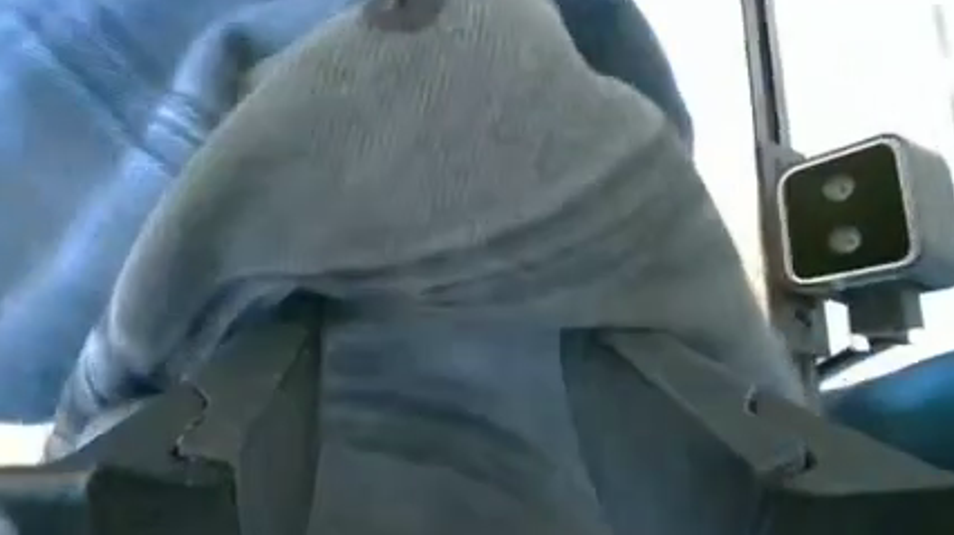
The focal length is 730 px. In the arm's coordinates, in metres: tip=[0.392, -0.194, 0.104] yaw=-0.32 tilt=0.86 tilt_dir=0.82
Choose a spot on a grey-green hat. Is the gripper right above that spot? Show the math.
Grey-green hat: at (437, 437)
Going straight down, the gripper lands at: (454, 325)
Gap right in the picture ≈ 0.000 m
Gap up in the picture ≈ -0.016 m
Picture right, in the arm's axes = (cos(yaw), sin(yaw)) = (cos(-0.32), sin(-0.32)) = (0.949, -0.315)
Picture up, in the arm's axes = (-sin(yaw), cos(yaw)) = (0.315, 0.949)
Move = gap right × picture right + gap up × picture up = 0.000 × (0.949, -0.315) + (-0.016) × (0.315, 0.949) = (-0.005, -0.015) m
Goal = tip + move = (0.392, -0.194) + (-0.005, -0.015) = (0.387, -0.209) m
Distance to move = √((-0.005)² + (-0.015)²) = 0.016 m
Lined up (within 0.02 m)? 0.016 < 0.02, so yes
